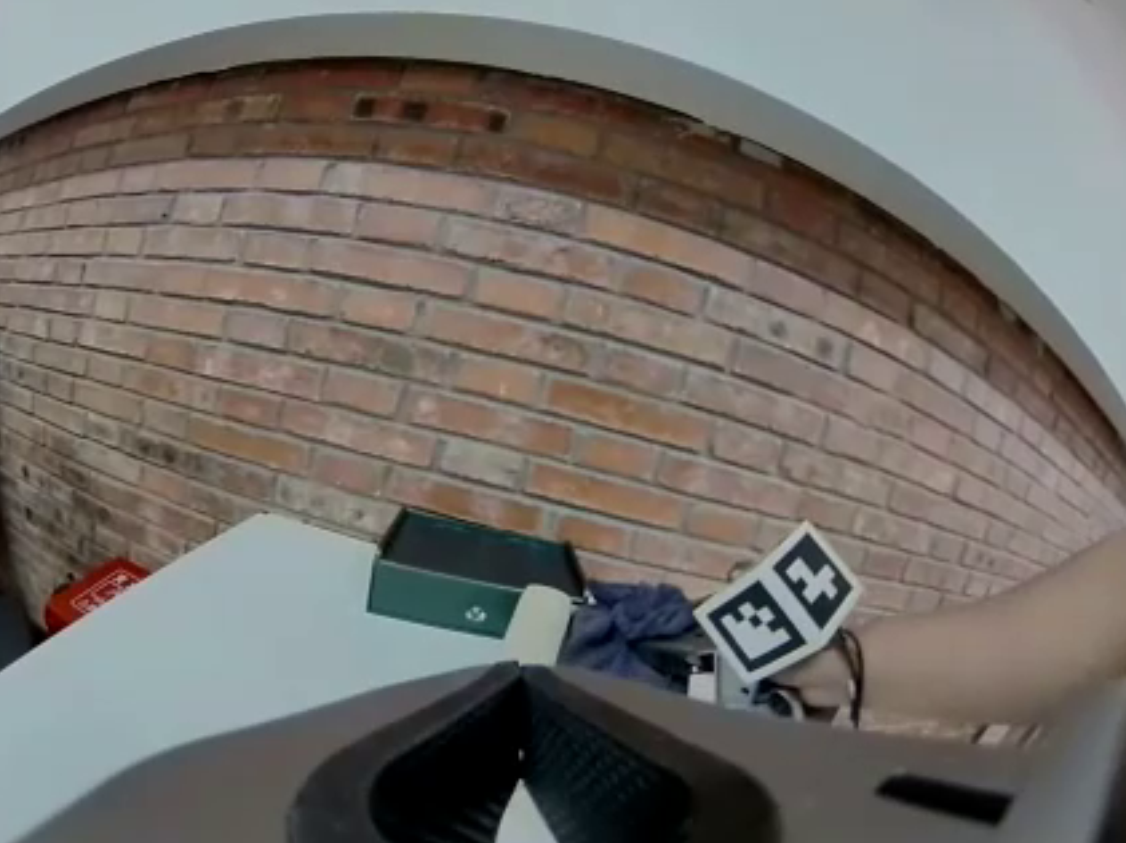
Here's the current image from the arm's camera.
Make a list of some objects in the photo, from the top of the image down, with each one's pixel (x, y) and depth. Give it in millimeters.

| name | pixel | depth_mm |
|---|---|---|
| dark green box | [439, 571] | 432 |
| dark blue cloth | [603, 635] | 368 |

